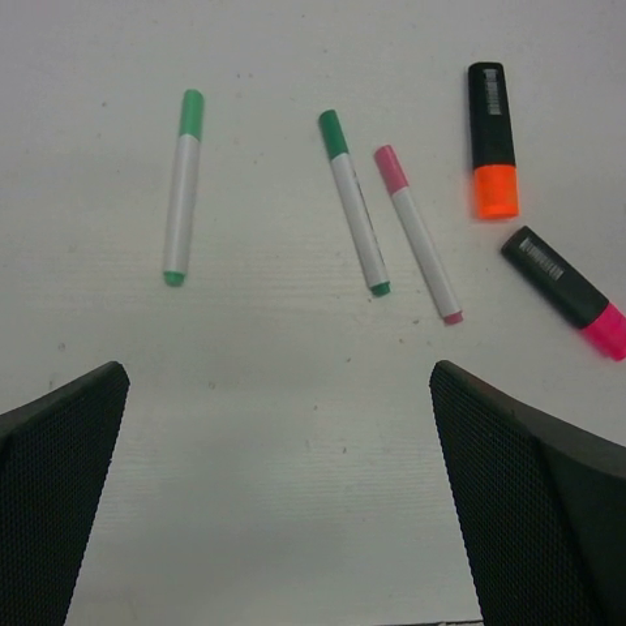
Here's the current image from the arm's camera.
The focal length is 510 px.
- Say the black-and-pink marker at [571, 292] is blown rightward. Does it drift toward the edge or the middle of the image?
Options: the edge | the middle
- the edge
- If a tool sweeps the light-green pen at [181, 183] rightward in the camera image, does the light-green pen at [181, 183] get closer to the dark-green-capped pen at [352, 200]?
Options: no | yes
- yes
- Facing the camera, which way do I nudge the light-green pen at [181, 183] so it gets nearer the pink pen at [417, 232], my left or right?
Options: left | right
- left
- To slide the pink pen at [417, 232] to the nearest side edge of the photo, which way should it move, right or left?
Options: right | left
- right
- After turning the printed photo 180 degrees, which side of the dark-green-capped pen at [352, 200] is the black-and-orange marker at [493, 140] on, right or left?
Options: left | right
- left
